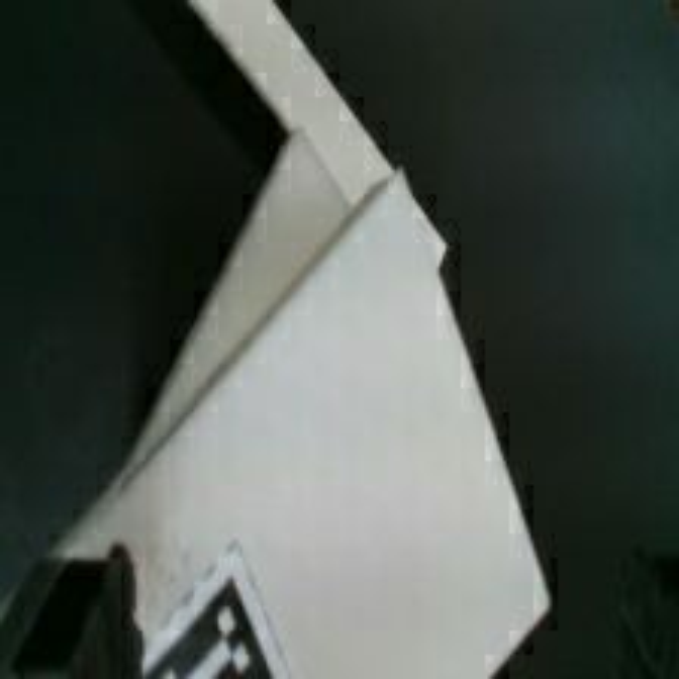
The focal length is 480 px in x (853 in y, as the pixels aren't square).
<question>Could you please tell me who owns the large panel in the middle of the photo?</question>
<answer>I'm afraid I can't tell who owns it from the photo.</answer>
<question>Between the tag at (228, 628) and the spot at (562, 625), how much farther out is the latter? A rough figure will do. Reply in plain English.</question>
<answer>Depth difference is 21 cm.</answer>
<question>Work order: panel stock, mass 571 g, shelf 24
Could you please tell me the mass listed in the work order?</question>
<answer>571 g</answer>
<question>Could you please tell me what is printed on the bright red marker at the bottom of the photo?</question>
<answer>The marker at the bottom isn't red; it is black and white, with a blocky pattern.</answer>
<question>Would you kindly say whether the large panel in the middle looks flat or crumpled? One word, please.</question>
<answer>Flat</answer>
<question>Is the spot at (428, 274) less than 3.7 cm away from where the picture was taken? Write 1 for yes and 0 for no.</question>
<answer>0</answer>
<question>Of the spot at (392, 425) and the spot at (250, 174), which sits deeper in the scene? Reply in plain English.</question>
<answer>I think the spot at (250, 174).</answer>
